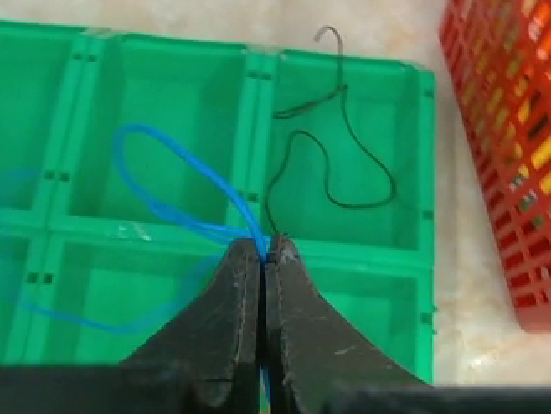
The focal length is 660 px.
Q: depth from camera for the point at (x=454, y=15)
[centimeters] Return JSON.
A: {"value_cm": 48.7}
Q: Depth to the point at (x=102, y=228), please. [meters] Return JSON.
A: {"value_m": 0.403}
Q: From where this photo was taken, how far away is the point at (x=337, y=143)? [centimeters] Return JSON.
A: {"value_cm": 51.5}
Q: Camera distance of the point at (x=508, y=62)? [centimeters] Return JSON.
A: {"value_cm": 40.2}
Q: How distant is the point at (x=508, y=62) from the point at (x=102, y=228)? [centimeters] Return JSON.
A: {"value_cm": 27.1}
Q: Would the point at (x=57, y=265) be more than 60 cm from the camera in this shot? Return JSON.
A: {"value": false}
